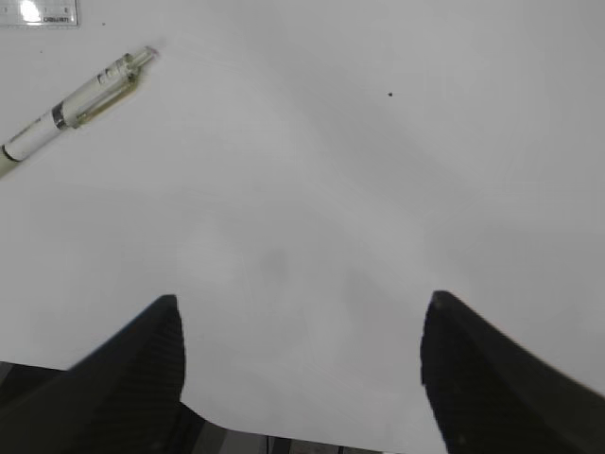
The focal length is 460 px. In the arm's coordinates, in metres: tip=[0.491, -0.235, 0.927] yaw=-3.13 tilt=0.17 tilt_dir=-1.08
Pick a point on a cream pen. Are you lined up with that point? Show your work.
Cream pen: at (71, 103)
Going straight down, the gripper lands at: (314, 186)
Error right in the image ≈ -0.127 m
Error up in the image ≈ 0.043 m
Image right, in the arm's axes = (cos(yaw), sin(yaw)) = (cos(-3.13), sin(-3.13)) = (-1.000, -0.012)
Image up, in the arm's axes = (-sin(yaw), cos(yaw)) = (0.012, -1.000)
Move = error right × image right + error up × image up = -0.127 × (-1.000, -0.012) + 0.043 × (0.012, -1.000) = (0.128, -0.041) m
Goal = tip + move = (0.491, -0.235) + (0.128, -0.041) = (0.619, -0.276) m
Distance to move = √(0.128² + (-0.041)²) = 0.134 m
Lined up (within 0.02 m)? 0.134 ≥ 0.02, so no
